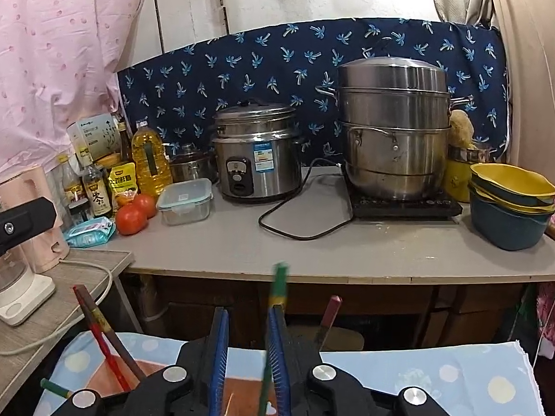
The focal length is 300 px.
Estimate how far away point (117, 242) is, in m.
0.73
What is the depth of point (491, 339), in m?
0.61
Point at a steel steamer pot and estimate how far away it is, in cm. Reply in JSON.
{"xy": [394, 128], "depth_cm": 52.6}
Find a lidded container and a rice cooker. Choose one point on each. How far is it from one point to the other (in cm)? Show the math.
Lidded container: pixel (184, 202), depth ~ 73.6 cm
Rice cooker: pixel (255, 156), depth ~ 73.7 cm
Gap in the image plane ~ 21.4 cm
Depth gap = 73.7 - 73.6 = 0.1 cm
Straight-line distance = sqrt(gap in the image plane**2 + depth gap**2) = sqrt(21.4**2 + 0.1**2) = 21.4 cm
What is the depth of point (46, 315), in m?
0.45
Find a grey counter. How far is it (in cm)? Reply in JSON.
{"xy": [341, 252], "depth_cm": 55.8}
